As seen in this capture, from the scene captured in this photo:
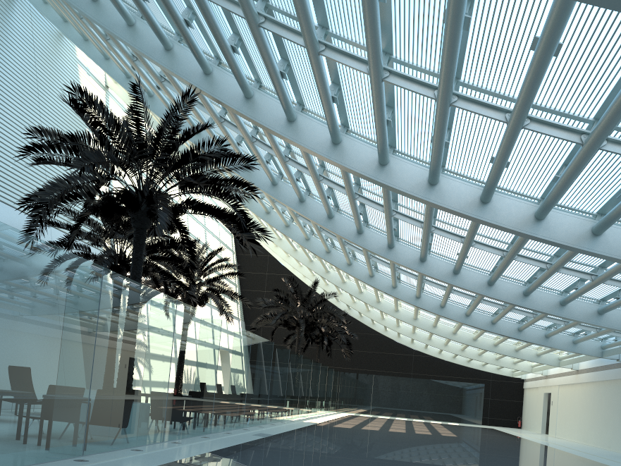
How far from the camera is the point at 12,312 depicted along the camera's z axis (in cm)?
667

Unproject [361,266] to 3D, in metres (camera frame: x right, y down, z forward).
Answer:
(1.94, 1.26, 23.43)

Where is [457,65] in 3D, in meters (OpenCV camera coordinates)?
(1.82, -2.02, 8.18)

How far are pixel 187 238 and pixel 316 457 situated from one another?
237 inches

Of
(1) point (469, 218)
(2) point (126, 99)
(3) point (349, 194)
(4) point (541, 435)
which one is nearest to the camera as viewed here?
(1) point (469, 218)

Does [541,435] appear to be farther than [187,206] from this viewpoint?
Yes

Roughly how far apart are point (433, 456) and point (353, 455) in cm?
235

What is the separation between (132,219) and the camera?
12.4 m

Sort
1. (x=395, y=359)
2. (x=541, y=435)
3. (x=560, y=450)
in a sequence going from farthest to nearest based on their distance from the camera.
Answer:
(x=395, y=359)
(x=541, y=435)
(x=560, y=450)

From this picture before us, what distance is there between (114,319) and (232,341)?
6.25 metres

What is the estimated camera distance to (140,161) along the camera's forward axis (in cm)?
1292

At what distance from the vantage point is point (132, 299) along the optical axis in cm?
957

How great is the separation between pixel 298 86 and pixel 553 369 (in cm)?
2568

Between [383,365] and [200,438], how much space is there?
29603mm

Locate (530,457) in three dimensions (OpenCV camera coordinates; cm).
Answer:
(588, 589, 1559)

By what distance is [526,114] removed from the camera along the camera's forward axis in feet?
25.6

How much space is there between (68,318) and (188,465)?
2.65 metres

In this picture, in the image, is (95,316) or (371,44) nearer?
(371,44)

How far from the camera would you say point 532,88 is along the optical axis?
7.19 metres

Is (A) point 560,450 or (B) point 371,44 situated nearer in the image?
(B) point 371,44

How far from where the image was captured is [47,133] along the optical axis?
40.6 feet

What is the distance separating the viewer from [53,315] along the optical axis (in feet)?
24.4

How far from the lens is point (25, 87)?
20.5 m
